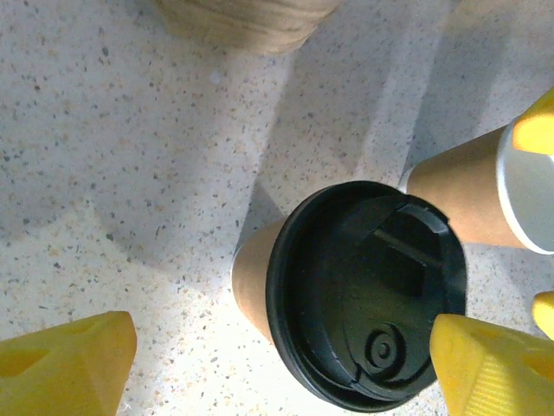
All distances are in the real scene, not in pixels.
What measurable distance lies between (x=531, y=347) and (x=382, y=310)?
5.2cm

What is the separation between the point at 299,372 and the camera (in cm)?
11.4

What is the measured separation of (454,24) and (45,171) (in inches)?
14.73

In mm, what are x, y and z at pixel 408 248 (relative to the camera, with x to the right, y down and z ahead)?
(49, 15, 127)

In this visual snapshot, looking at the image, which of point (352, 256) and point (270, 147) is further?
point (270, 147)

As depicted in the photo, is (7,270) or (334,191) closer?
(334,191)

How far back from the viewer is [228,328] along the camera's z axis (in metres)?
0.203

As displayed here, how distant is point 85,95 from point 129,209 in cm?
6.6

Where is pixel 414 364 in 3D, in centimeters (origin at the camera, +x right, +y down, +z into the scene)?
(4.9, 5.6, 12.0)

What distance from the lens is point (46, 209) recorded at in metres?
0.170

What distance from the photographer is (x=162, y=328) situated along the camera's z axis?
187mm

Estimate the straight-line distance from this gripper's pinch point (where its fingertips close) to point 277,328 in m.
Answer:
0.025

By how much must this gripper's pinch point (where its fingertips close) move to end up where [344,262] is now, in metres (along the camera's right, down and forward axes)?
(0.022, -0.016, 0.021)

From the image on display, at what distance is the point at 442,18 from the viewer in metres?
0.324

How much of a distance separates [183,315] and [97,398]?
11.8 cm

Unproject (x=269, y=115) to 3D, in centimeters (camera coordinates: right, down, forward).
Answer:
(-0.5, -6.3, 23.1)

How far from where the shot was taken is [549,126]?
14.0cm

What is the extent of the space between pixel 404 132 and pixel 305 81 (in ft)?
0.330

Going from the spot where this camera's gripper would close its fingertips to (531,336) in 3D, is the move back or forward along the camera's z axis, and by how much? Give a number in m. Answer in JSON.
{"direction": "back", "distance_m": 0.018}

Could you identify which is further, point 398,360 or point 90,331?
point 398,360

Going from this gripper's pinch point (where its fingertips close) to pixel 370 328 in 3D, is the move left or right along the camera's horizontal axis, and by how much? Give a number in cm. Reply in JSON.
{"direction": "right", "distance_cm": 3.1}

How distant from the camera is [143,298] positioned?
0.607ft

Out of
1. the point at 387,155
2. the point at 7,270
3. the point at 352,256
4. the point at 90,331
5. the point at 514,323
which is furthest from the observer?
the point at 514,323

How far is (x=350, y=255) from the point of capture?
4.54 inches

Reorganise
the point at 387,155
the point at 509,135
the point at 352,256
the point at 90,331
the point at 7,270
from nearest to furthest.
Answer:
the point at 90,331 < the point at 352,256 < the point at 7,270 < the point at 509,135 < the point at 387,155

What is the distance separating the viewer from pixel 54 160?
0.571 feet
